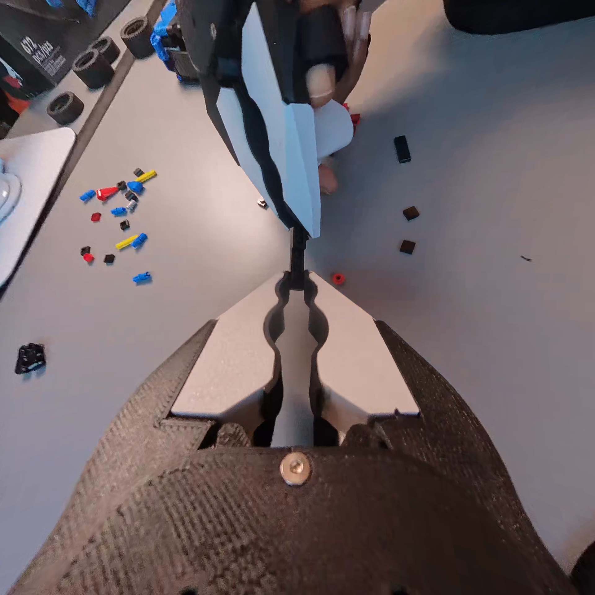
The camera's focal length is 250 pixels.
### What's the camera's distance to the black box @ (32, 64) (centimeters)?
34.4

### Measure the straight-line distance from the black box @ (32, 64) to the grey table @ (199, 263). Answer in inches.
17.0

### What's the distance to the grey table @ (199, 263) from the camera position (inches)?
8.1

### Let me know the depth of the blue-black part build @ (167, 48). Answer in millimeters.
266

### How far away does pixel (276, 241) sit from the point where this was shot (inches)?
7.7

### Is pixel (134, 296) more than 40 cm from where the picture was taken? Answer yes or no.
No

